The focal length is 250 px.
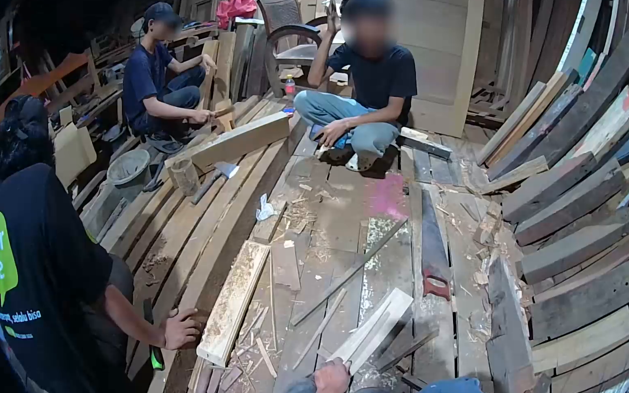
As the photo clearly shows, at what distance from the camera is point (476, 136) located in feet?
4.84

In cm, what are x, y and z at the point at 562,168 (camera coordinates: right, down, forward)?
(103.1, -9.8, 66.0)

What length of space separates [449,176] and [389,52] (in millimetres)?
723

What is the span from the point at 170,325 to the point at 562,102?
1.87m

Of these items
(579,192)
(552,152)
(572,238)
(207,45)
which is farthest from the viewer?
(207,45)

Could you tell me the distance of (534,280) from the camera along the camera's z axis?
66.9 cm

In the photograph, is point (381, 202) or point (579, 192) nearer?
point (579, 192)

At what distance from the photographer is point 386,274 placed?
837 millimetres

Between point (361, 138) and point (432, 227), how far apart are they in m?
0.47

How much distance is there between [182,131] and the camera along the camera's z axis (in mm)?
1700

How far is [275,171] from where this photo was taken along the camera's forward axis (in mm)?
1169

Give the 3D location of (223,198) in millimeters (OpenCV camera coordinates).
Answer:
(-373, 11, 983)

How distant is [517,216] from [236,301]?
1.23 meters

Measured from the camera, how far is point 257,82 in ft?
6.07

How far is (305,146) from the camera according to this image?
4.709 feet

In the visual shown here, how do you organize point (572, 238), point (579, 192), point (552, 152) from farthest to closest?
point (552, 152) > point (572, 238) > point (579, 192)

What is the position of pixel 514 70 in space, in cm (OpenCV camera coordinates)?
(146.5, -93.0, 124.8)

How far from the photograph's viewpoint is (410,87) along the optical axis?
3.198 feet

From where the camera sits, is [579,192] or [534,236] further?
[534,236]

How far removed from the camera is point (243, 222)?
0.95 meters

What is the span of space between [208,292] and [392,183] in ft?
3.05

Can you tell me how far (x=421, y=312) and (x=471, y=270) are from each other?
10.75 inches
